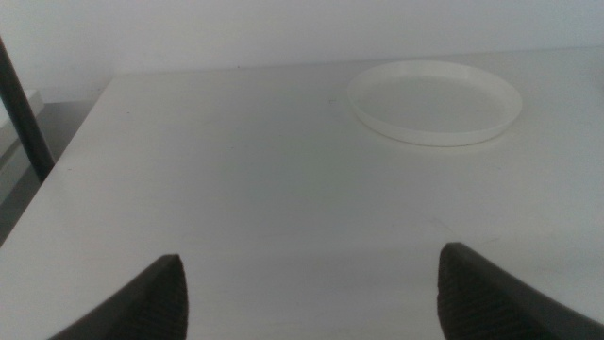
fingertips—the dark bar located at <28, 119> distance? (in cm) Roughly is fine.
The fingertips are 38cm from the dark bar located at <28, 119>.

